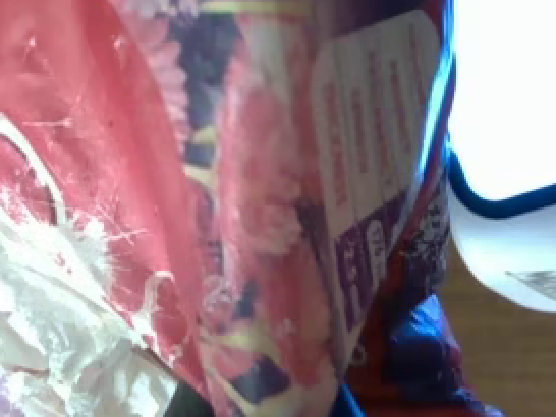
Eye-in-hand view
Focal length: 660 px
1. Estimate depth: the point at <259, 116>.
Relative to the camera, the point at <259, 116> sits at a depth of 2.6 inches.
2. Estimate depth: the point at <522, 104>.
Relative to the camera, the point at <522, 104> sits at a depth of 8.0 inches.
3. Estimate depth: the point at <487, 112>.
Relative to the camera, the point at <487, 112> sits at a depth of 8.3 inches.
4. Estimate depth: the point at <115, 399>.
Relative to the camera, the point at <115, 399> sits at a depth of 4.5 inches.
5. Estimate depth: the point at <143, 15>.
Relative to the camera, the point at <143, 15> sits at a depth of 2.8 inches.
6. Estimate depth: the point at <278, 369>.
Relative to the camera, the point at <278, 369> sits at a depth of 2.7 inches.
